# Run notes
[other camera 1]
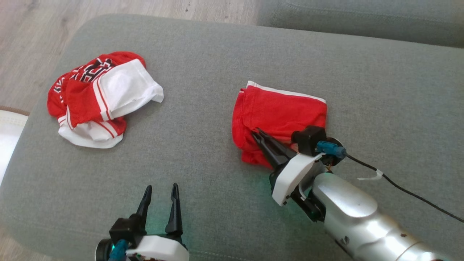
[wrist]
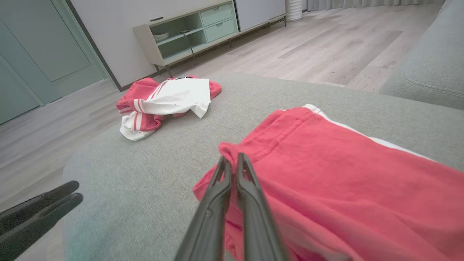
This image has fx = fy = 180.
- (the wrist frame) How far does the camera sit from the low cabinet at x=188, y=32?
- 1.77 m
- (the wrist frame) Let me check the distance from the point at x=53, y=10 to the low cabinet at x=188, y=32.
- 1.79 m
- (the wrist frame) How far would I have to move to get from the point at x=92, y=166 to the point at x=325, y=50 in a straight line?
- 1.78 m
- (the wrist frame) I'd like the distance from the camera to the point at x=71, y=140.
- 1.29 m
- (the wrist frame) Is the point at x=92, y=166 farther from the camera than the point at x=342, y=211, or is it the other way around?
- the point at x=92, y=166
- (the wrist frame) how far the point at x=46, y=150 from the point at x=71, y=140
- 0.19 m
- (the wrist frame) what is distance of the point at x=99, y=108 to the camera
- 1.65 m
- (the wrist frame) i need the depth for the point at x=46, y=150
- 1.25 m
